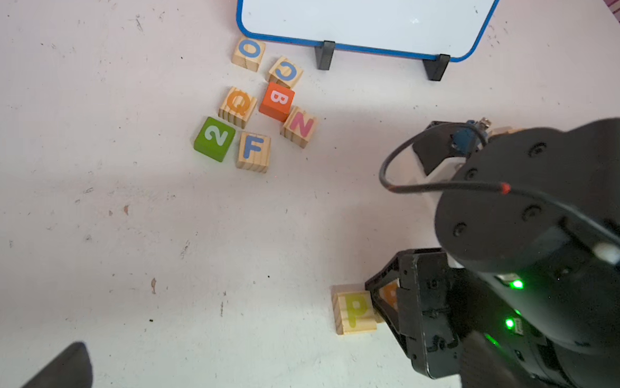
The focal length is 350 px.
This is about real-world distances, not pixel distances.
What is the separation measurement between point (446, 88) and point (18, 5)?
49.7 centimetres

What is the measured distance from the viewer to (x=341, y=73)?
422 mm

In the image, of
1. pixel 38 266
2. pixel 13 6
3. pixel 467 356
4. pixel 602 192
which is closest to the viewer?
pixel 467 356

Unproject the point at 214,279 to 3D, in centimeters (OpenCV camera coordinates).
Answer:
(-8.0, 6.5, 28.9)

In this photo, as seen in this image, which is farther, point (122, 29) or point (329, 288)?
point (122, 29)

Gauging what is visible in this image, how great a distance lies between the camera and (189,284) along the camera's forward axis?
0.28m

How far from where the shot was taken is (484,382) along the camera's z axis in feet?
0.31

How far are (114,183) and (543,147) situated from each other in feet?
0.96

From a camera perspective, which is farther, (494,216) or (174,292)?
(174,292)

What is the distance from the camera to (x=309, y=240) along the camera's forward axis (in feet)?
1.09

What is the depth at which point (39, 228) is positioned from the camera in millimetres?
255

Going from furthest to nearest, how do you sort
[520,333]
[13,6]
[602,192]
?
[13,6] > [520,333] > [602,192]

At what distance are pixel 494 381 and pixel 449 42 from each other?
1.413 ft

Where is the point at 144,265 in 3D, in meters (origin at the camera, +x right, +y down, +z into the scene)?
(-0.133, 0.053, 0.274)

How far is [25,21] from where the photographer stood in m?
0.31

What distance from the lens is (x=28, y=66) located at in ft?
0.96

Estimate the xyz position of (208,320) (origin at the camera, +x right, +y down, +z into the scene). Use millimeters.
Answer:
(-81, 91, 278)

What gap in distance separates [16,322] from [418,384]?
1.018 ft

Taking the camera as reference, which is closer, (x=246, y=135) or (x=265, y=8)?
(x=246, y=135)

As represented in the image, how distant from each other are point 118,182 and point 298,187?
165 millimetres

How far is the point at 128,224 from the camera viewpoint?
0.28 m

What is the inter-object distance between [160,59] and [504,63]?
468mm

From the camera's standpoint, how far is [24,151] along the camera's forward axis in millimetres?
268
